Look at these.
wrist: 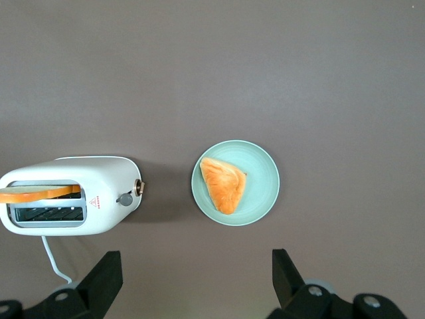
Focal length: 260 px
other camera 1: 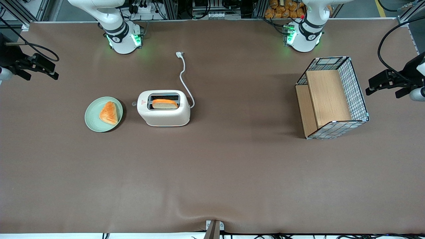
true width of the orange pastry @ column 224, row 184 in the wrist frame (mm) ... 90
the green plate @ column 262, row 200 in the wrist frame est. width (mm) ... 200
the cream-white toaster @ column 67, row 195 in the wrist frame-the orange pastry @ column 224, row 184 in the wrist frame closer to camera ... cream-white toaster
